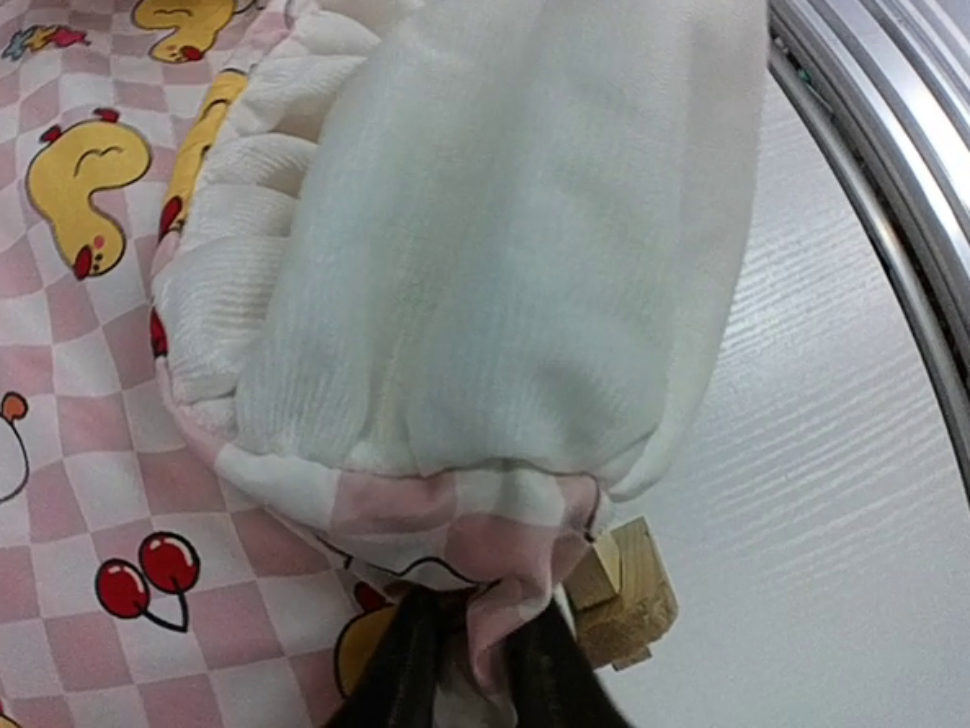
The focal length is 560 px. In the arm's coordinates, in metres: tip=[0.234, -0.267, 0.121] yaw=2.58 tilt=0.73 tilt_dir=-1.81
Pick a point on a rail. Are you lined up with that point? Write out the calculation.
Rail: at (892, 190)
Going straight down, the gripper lands at: (482, 614)
Offset right in the picture ~ 0.153 m
Offset up in the picture ~ 0.134 m
Picture right, in the arm's axes = (cos(yaw), sin(yaw)) = (cos(2.58), sin(2.58)) = (-0.846, 0.533)
Picture up, in the arm's axes = (-sin(yaw), cos(yaw)) = (-0.533, -0.846)
Move = offset right * picture right + offset up * picture up = 0.153 * (-0.846, 0.533) + 0.134 * (-0.533, -0.846) = (-0.201, -0.032) m
New position = tip + move = (0.234, -0.267) + (-0.201, -0.032) = (0.033, -0.299) m
Length of the move = sqrt((-0.201)**2 + (-0.032)**2) = 0.204 m
Lined up (within 0.02 m)? 0.204 >= 0.02, so no
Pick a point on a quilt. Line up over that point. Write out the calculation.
Quilt: at (124, 435)
Going straight down, the gripper lands at: (482, 614)
Offset right in the picture ~ -0.075 m
Offset up in the picture ~ 0.031 m
Picture right, in the arm's axes = (cos(yaw), sin(yaw)) = (cos(2.58), sin(2.58)) = (-0.846, 0.533)
Picture up, in the arm's axes = (-sin(yaw), cos(yaw)) = (-0.533, -0.846)
Move = offset right * picture right + offset up * picture up = -0.075 * (-0.846, 0.533) + 0.031 * (-0.533, -0.846) = (0.047, -0.066) m
New position = tip + move = (0.234, -0.267) + (0.047, -0.066) = (0.281, -0.333) m
Length of the move = sqrt(0.047**2 + (-0.066)**2) = 0.081 m
Lined up already (within 0.02 m)? 0.081 >= 0.02, so no
